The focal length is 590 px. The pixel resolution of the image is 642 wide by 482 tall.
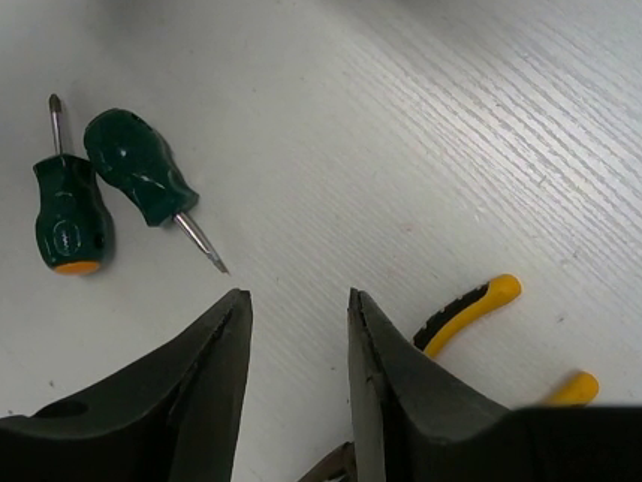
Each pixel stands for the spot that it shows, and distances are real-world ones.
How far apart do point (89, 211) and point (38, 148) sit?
6.3cm

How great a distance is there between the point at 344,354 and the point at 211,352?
18.3 centimetres

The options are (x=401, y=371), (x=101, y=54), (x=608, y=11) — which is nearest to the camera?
(x=401, y=371)

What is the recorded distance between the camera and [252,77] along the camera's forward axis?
0.290 m

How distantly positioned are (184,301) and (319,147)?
0.105 m

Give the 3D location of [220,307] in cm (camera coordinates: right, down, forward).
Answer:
(-2.2, 1.4, 12.8)

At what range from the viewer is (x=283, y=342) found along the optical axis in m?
0.288

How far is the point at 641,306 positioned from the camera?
24.3 centimetres

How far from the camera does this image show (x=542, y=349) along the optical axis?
0.254m

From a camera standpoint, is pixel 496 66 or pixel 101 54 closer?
pixel 496 66

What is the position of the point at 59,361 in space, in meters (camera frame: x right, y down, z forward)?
(-0.146, 0.067, 0.326)

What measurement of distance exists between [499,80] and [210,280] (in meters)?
0.168

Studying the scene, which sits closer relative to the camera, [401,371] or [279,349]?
[401,371]

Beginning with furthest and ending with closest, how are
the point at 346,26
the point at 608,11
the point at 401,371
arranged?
the point at 346,26, the point at 608,11, the point at 401,371

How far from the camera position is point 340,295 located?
27.9 centimetres

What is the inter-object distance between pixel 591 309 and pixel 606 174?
57 mm

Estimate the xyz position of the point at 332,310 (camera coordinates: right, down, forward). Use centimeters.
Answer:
(0.6, 3.3, 28.1)

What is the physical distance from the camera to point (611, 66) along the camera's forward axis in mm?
244

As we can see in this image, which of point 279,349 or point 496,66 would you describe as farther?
point 279,349

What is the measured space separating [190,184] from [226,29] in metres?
0.080

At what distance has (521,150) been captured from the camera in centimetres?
25.5

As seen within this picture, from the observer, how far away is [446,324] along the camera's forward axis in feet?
0.829

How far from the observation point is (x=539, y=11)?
0.252 meters
